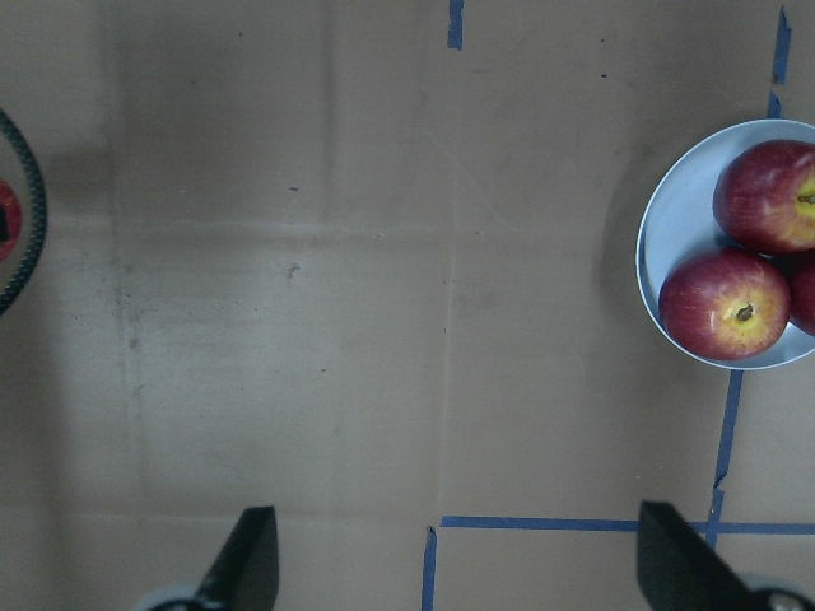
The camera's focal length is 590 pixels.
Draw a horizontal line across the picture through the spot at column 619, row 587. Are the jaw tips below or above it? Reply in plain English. The jaw tips appear above the spot at column 619, row 587 in the picture.
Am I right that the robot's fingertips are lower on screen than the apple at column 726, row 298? Yes.
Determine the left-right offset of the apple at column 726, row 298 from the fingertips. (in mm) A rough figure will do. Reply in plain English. It's 196 millimetres right.
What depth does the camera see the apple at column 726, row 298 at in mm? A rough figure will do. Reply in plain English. Somewhere near 388 millimetres.
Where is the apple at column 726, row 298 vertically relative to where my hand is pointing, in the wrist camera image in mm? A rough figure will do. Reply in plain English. It's 42 millimetres up.
